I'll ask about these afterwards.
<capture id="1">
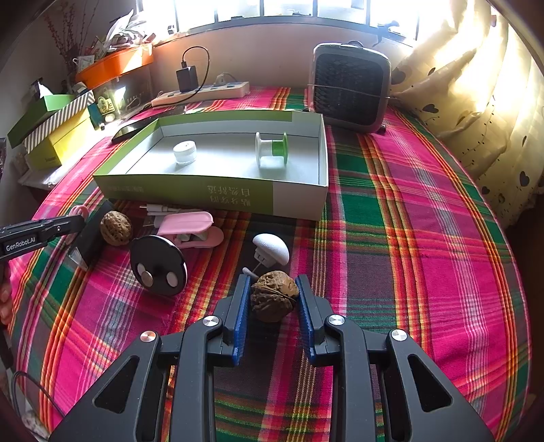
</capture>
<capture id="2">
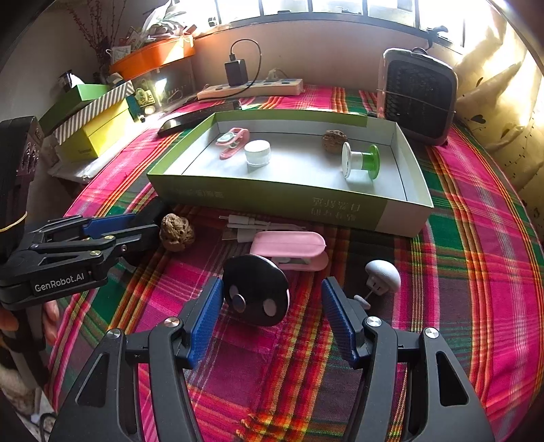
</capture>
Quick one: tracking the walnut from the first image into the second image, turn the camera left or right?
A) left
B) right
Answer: A
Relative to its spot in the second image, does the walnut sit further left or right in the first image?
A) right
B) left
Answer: A
